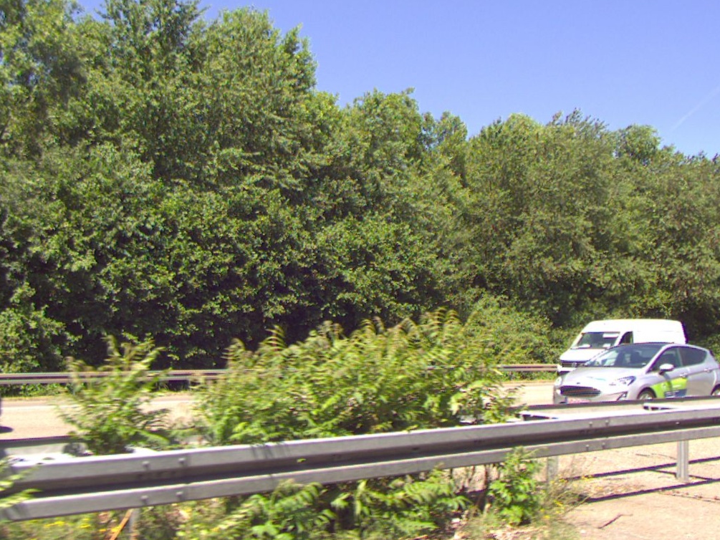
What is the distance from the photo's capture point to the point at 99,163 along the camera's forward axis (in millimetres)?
26697

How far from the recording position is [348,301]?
3464 cm

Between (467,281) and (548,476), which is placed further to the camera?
(467,281)

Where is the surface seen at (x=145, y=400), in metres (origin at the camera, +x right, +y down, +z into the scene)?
(-1.42, 0.83, 4.50)

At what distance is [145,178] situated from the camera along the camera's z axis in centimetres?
2905

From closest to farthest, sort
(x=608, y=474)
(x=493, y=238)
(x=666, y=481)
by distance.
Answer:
1. (x=666, y=481)
2. (x=608, y=474)
3. (x=493, y=238)

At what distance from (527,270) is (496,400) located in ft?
127

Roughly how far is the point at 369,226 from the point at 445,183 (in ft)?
33.3

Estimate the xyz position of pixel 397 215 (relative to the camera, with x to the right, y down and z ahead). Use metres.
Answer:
(1.76, -2.54, 35.60)

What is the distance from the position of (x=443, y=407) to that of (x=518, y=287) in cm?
3942

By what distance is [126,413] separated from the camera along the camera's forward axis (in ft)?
13.9

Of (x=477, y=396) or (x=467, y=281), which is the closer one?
(x=477, y=396)

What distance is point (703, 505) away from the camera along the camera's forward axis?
624cm

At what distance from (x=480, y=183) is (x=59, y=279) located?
92.5 ft

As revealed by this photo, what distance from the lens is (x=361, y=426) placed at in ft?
16.7

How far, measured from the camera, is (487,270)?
44.3 meters

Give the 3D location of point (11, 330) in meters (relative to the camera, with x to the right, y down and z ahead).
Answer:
(-11.93, 1.94, 22.77)

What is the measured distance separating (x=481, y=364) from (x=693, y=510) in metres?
2.10

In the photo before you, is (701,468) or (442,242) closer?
(701,468)

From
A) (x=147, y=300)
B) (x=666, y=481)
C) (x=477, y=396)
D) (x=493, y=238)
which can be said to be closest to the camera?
(x=477, y=396)

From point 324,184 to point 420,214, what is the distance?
8518mm

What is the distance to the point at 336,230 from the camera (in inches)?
1377

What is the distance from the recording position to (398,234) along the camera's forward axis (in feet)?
124
